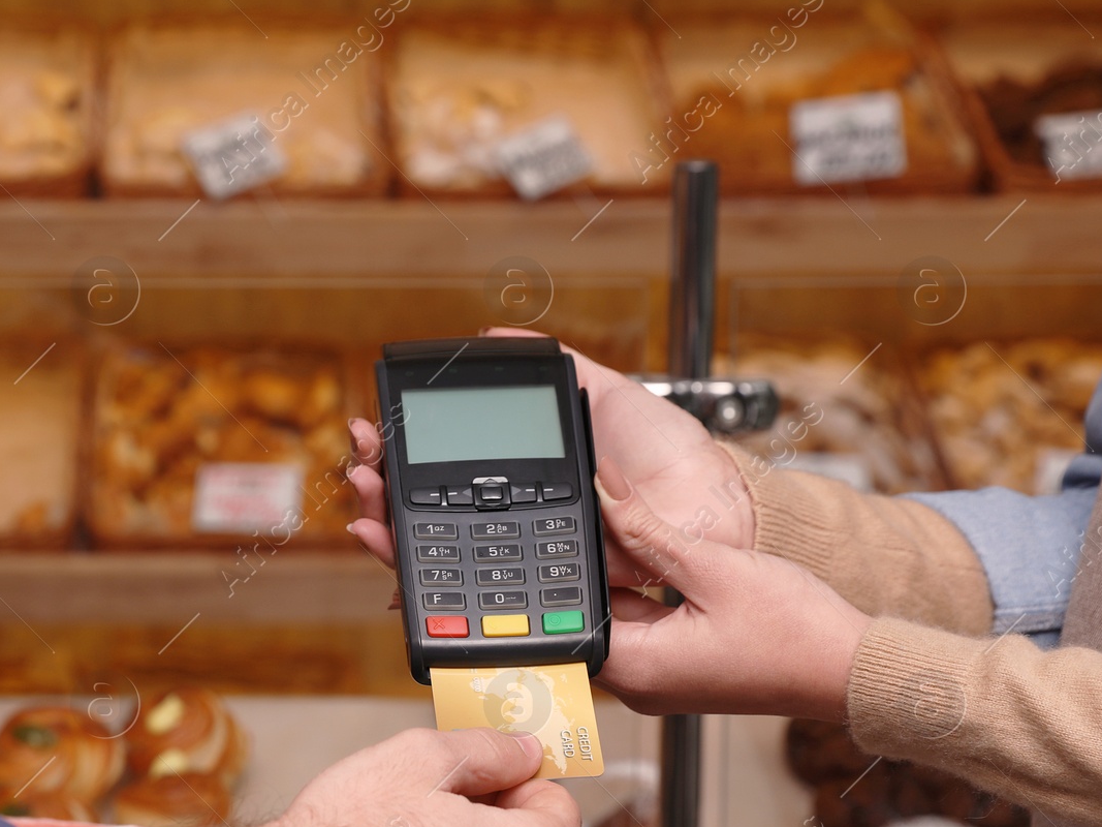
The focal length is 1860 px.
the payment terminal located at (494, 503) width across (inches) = 3.4
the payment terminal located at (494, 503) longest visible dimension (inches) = 5.7
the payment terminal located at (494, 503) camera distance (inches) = 31.9
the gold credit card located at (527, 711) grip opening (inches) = 1.8
